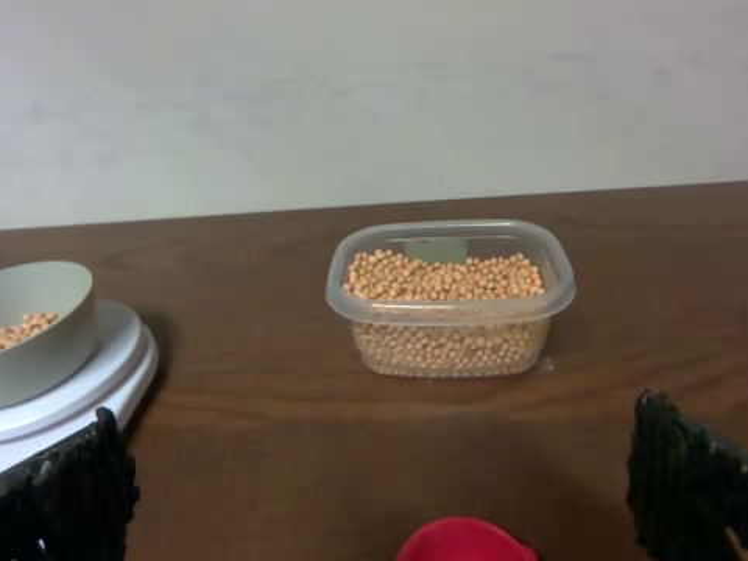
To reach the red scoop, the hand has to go right.
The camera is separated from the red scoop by 8.6 inches.
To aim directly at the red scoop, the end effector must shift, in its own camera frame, down.
